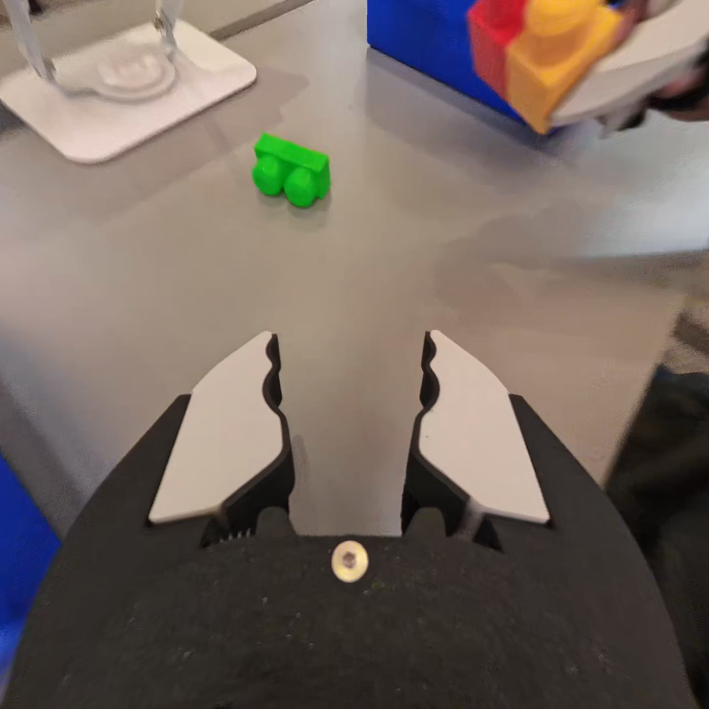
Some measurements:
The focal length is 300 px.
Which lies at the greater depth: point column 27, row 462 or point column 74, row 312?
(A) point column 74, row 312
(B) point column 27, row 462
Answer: A
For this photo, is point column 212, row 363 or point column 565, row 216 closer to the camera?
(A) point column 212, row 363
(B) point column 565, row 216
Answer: A
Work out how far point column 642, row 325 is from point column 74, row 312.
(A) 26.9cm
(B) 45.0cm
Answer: B
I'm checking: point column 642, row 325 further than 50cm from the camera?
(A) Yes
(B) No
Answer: B
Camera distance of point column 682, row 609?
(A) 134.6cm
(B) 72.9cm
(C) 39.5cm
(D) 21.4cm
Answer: D
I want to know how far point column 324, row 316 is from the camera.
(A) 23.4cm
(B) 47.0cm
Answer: A
